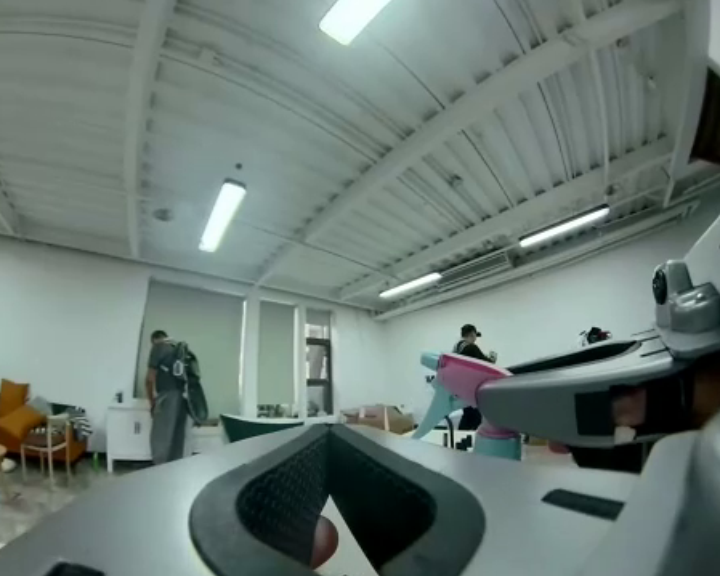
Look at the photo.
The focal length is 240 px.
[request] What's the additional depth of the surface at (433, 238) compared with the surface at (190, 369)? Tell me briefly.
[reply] Around 1.15 m deeper.
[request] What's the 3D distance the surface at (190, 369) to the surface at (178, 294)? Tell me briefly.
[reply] I'd say 1.43 m.
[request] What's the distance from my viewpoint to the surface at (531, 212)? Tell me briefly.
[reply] Roughly 2.49 m.
